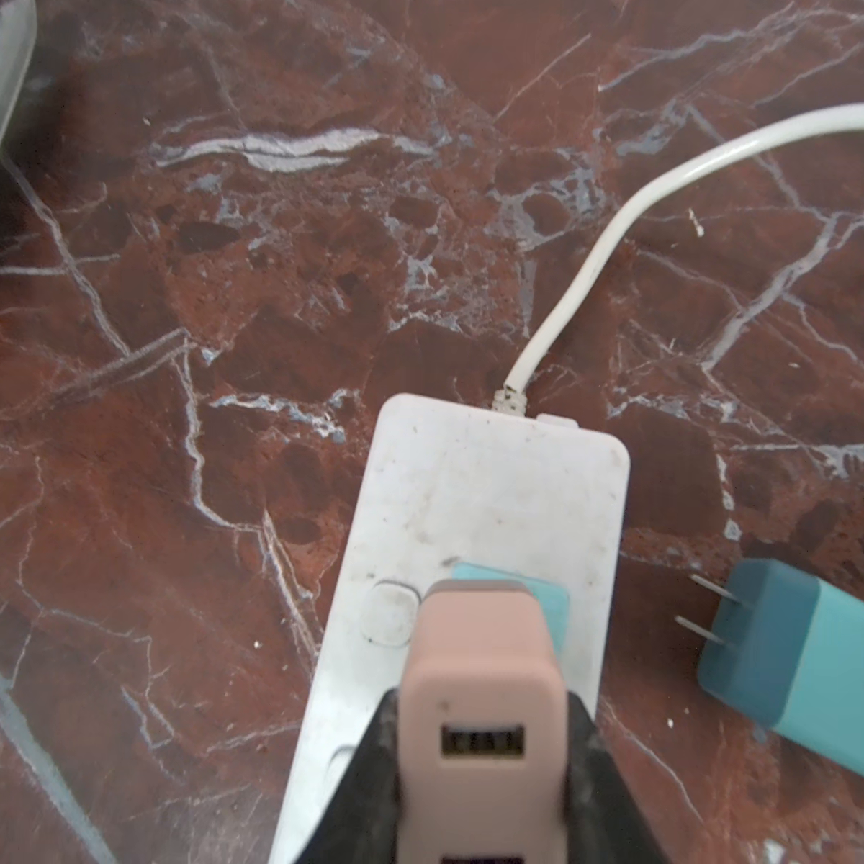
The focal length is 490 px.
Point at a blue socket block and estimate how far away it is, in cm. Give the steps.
Pixel: (816, 664)
Opposite edges: (783, 735), (852, 597)
Size in pixels = √((852 − 783)² + (735 − 597)²) = 154 px
Physical size ≈ 4.1 cm
Distance = focal length × physical size ÷ size in pixels = 490 × 4.1 ÷ 154 = 13.0 cm
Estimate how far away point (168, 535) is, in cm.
18.0
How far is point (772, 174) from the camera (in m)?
0.20
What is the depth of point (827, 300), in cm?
18.4
